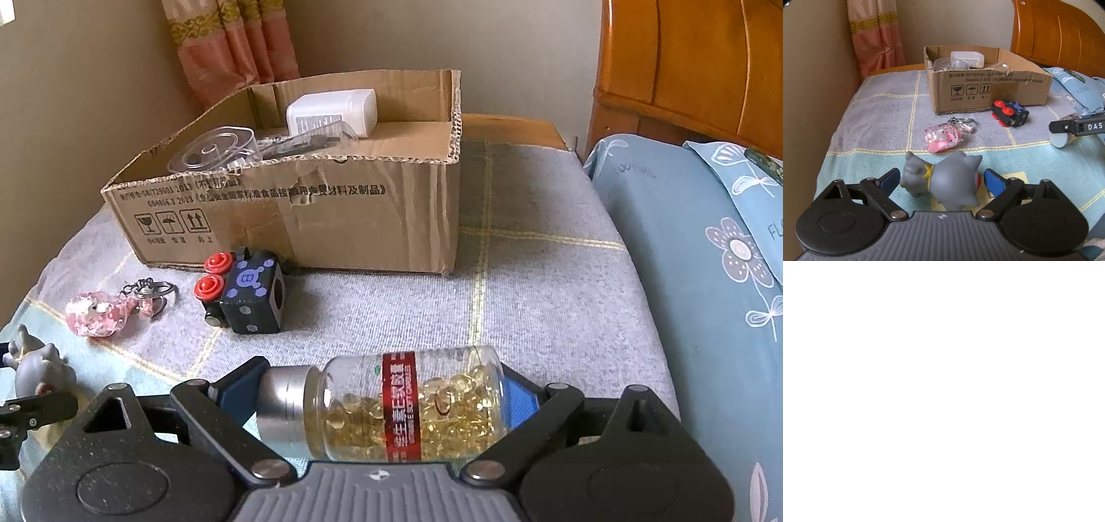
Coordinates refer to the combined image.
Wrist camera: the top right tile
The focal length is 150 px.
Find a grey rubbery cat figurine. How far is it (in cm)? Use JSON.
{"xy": [944, 186], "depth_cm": 11.7}
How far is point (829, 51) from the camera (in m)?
0.380
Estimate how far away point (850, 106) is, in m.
0.280
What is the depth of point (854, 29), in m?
0.449
